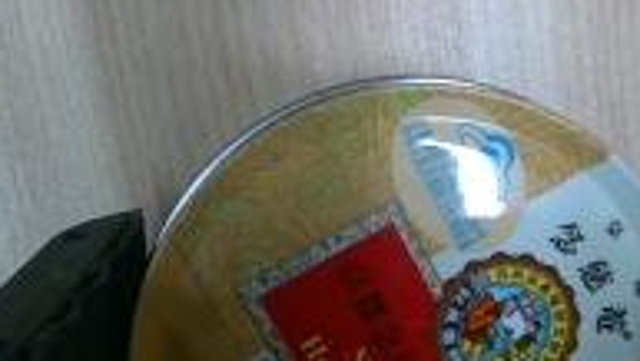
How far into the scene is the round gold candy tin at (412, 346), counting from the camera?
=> 0.085 m
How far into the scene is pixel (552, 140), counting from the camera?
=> 0.084 m
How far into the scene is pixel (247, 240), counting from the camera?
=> 0.085 m
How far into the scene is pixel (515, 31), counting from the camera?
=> 0.105 m
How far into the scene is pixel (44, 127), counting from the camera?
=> 0.104 m
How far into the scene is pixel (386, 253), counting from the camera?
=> 0.084 m
